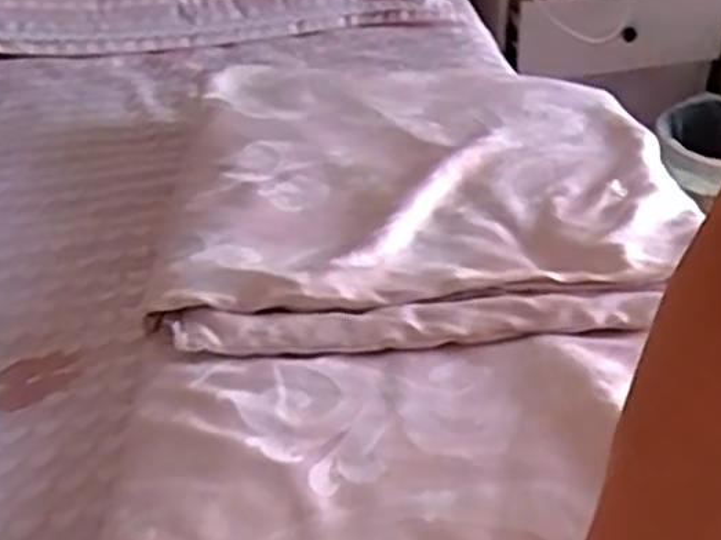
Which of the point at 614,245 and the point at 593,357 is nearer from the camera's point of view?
the point at 593,357

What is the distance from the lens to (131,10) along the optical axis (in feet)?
3.524

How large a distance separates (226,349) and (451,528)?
22.5cm

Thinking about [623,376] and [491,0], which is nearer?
[623,376]

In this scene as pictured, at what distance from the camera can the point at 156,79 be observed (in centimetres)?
106.0

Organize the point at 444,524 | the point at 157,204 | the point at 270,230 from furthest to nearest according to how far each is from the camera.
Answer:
1. the point at 157,204
2. the point at 270,230
3. the point at 444,524

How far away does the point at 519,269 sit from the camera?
27.56 inches

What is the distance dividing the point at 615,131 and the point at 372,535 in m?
0.540

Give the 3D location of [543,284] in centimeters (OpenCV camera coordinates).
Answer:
(14.4, 1.1, 67.7)

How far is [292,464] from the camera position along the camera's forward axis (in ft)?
1.850

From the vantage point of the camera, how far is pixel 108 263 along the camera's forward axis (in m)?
0.806

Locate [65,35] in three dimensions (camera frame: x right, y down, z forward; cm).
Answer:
(-32.9, -26.5, 105.3)

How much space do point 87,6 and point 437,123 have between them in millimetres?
448

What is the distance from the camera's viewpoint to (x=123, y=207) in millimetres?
866

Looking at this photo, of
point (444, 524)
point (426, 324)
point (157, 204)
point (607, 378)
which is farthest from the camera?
point (157, 204)

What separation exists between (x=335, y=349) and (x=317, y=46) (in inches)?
22.87

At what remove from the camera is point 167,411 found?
60.6 cm

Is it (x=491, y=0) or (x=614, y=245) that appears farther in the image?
(x=491, y=0)

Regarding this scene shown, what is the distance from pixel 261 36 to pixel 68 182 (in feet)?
1.126

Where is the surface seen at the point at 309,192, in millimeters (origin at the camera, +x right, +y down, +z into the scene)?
(-43, -69, 802)

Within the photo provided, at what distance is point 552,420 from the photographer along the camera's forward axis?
584 mm

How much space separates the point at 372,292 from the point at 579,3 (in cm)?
87.2

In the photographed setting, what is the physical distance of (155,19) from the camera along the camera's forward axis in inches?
42.39
